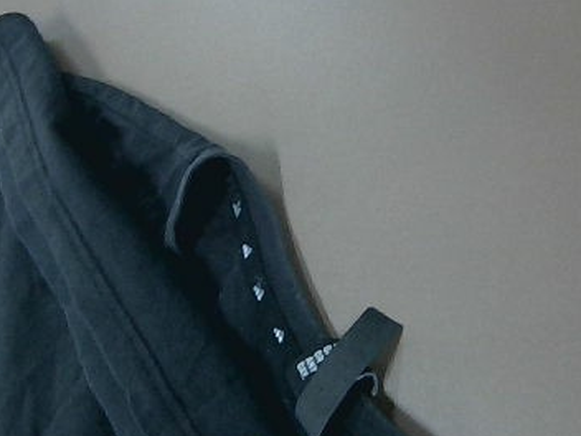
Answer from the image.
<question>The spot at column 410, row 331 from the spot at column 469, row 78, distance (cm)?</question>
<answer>10.1 cm</answer>
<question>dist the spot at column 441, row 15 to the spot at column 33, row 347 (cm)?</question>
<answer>23.5 cm</answer>
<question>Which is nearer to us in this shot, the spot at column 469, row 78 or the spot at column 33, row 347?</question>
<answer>The spot at column 469, row 78</answer>
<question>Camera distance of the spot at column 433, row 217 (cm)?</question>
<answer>27.9 cm</answer>
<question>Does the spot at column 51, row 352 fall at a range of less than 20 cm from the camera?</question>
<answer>No</answer>
